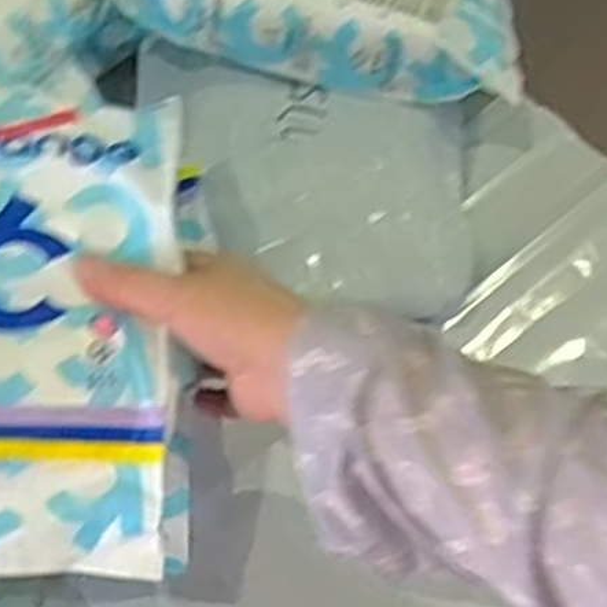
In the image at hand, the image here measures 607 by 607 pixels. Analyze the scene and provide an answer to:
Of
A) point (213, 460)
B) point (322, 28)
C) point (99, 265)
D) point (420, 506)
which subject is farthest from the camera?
point (322, 28)

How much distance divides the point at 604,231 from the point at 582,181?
6.4cm

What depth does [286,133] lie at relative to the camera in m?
0.671

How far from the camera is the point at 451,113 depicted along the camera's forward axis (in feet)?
2.315

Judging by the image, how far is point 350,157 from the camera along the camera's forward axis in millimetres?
653

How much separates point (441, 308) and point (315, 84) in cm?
18.1

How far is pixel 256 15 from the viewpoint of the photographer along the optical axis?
0.670 m

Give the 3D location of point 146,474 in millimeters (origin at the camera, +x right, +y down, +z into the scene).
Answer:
(-74, 80, 474)

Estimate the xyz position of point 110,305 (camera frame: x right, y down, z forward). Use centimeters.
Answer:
(-9.5, 0.1, 50.6)

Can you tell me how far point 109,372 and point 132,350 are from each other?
0.016 meters

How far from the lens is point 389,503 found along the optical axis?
43.4 centimetres

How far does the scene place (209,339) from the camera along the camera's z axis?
1.564 feet

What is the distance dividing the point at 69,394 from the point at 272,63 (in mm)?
307

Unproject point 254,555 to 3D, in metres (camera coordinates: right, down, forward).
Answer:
(-0.028, 0.143, 0.570)

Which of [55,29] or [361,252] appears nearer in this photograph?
[361,252]

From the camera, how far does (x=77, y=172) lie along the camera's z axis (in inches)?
20.70

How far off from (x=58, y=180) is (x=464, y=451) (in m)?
0.256

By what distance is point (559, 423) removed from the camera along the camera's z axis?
395mm

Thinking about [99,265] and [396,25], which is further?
[396,25]

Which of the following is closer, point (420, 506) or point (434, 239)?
point (420, 506)

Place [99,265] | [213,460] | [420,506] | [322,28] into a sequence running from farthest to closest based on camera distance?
[322,28], [213,460], [99,265], [420,506]

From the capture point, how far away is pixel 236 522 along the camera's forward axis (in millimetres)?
582

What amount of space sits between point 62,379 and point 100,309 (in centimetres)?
4.3
